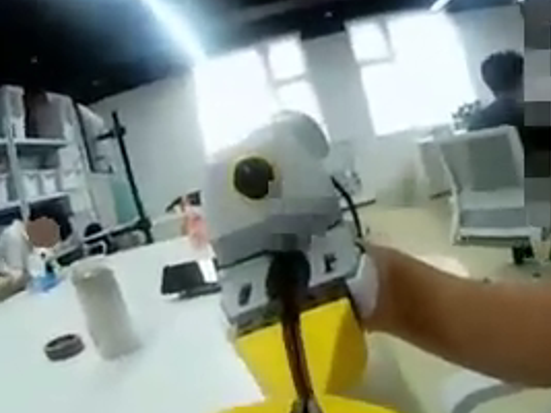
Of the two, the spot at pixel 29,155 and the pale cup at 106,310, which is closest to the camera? The pale cup at 106,310
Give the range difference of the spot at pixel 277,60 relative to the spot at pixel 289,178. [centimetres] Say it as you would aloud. Four hundred forty-one centimetres
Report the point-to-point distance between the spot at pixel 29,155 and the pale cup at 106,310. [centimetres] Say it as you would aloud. Three hundred eighty-eight centimetres
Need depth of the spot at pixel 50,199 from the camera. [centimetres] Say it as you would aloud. Three hundred seventy-eight centimetres
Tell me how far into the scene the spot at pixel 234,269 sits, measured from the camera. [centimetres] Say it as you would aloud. Twenty-four centimetres
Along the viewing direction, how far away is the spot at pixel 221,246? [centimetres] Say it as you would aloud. Twenty-four centimetres
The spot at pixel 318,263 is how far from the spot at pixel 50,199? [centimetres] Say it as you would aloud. Four hundred nineteen centimetres
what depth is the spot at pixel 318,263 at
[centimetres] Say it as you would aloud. Twenty-one centimetres
